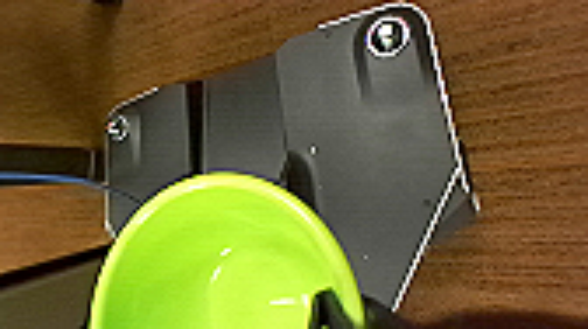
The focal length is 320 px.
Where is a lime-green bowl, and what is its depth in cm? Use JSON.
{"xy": [218, 257], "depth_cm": 16.9}
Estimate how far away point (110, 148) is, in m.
0.672
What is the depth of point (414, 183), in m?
0.411
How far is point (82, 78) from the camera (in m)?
1.021
